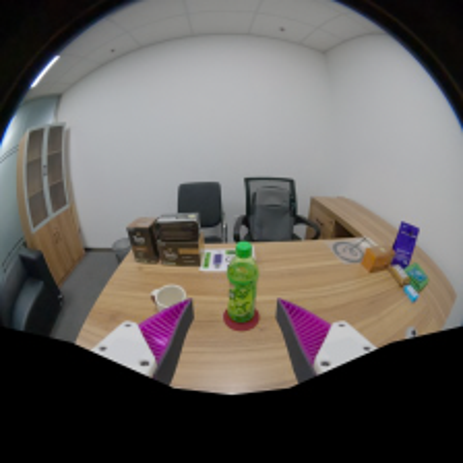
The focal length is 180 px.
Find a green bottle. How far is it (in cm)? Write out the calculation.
Position in the image: (242, 286)
Endpoints: (230, 282), (257, 282)
Span in the image = 257 - 230 = 27 px
Physical span ≈ 5.2 cm
Depth = focal length · physical span / span in the image = 180 · 5.2 / 27 = 34.7 cm
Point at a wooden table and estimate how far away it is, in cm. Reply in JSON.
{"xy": [125, 300], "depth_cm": 43.3}
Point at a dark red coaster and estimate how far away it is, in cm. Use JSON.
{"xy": [242, 327], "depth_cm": 37.8}
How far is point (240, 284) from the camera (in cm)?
33.3
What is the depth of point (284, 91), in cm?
131.9
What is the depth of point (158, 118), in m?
1.392
